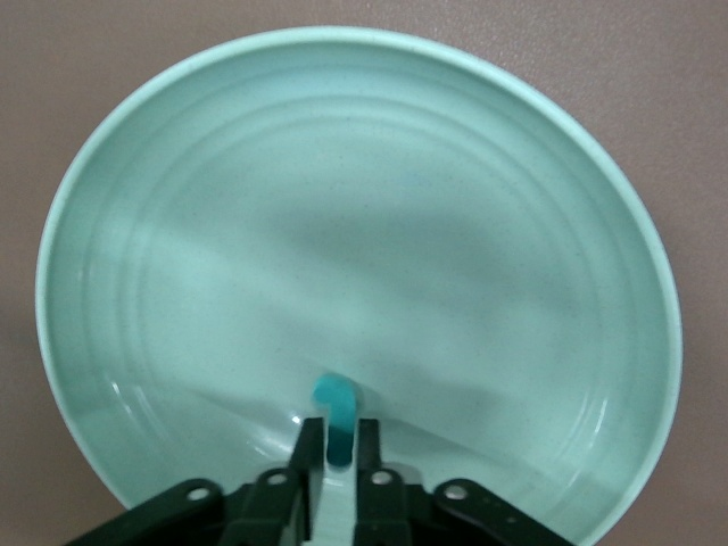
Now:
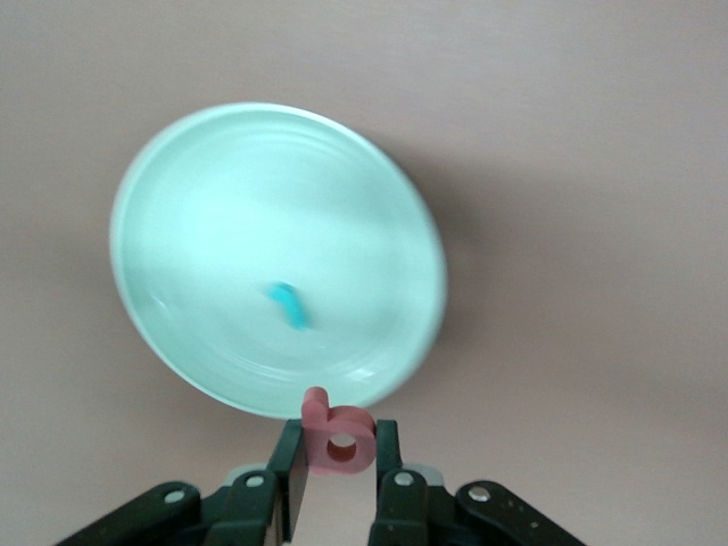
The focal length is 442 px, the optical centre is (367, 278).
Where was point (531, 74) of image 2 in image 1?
out of view
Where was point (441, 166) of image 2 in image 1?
[696, 251]
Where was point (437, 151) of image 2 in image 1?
[698, 223]
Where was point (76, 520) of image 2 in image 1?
out of view
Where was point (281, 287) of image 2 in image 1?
[336, 382]
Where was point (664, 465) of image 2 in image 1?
out of view
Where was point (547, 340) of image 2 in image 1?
out of view
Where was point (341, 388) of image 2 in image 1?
out of view
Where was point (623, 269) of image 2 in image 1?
out of view
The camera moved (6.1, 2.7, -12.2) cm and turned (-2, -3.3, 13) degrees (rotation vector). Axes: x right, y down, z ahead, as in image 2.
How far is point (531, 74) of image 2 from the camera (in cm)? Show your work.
Match in image 1: out of view, so can't triangulate
Depth by eye ≈ 22.7 cm
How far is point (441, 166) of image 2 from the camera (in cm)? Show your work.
Match in image 1: (696, 251)
Lens distortion: small
With the camera's turn undone = (696, 251) rotated by (2, 3.3, -13) degrees = (722, 154)
Shift in x = 722 - 441 = 281 px
Pixels from centre = 722 - 367 = 355 px
Depth = (focal length * move right - pixels from centre * move ahead) / shift = (442 * 6.1 - 355 * (-12.2)) / 281 = (2696.2 - (-4331)) / 281 = 7027.2 / 281 = 25.0 cm
